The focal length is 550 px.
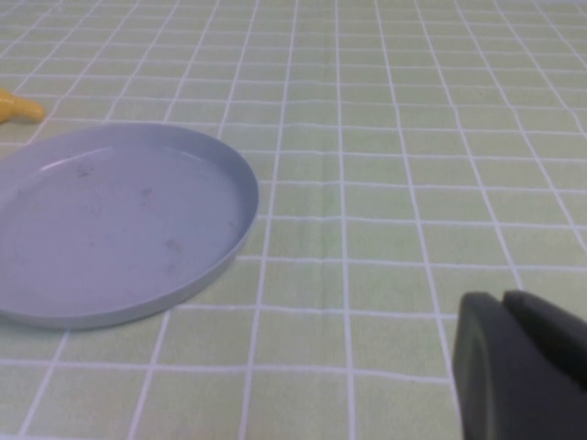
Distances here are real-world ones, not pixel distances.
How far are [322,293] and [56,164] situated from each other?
227 mm

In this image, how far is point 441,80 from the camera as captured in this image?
54.1 centimetres

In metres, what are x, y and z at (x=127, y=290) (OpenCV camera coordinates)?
(-0.091, 0.037, 0.317)

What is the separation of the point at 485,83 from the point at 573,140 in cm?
11.0

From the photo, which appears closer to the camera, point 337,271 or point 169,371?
point 169,371

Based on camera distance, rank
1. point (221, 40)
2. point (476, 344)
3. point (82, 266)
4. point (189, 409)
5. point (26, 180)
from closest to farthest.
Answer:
point (476, 344) → point (189, 409) → point (82, 266) → point (26, 180) → point (221, 40)

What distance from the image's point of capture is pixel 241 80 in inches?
21.23

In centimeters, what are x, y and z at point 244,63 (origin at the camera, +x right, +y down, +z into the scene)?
(-4.2, -16.7, 56.8)

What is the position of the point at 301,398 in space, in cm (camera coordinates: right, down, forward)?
(0.7, 8.3, 26.6)

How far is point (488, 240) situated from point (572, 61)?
33.9cm

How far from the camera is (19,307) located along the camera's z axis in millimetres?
303

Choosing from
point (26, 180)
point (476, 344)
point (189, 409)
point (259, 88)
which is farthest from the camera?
point (259, 88)

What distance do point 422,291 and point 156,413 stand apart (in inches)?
6.38

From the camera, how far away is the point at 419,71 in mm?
554

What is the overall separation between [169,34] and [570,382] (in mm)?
622

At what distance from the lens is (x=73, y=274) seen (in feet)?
1.07

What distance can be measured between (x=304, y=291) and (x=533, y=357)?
23.5 cm

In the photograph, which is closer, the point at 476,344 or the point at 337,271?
the point at 476,344

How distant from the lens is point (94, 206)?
37.6 cm

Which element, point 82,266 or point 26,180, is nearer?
point 82,266

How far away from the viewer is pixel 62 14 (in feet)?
2.19

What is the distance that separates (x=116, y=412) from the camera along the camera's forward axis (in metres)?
0.26

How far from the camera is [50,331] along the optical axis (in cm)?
29.1
